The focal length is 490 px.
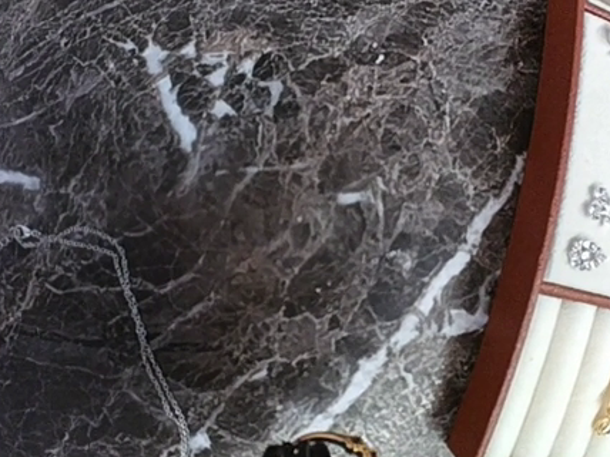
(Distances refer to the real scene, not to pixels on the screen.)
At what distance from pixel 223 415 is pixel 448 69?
13.5cm

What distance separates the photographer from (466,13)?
5.93 inches

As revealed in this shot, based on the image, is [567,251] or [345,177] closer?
[567,251]

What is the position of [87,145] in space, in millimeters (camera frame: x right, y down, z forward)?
(-71, -27, 147)

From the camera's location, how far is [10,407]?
0.486 feet

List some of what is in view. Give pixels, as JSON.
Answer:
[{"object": "thin silver chain", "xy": [133, 303]}]

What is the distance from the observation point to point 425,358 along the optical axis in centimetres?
15.2

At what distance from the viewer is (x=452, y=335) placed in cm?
15.2

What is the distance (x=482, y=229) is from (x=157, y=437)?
0.419ft

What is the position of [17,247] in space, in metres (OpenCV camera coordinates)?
(-0.098, 0.007, 0.147)

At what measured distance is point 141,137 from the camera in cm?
14.8

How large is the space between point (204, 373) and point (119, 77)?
0.100m

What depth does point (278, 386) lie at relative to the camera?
5.94 inches

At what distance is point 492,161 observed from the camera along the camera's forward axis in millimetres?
152

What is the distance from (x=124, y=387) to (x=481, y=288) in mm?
121

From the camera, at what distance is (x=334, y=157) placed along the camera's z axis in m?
0.150
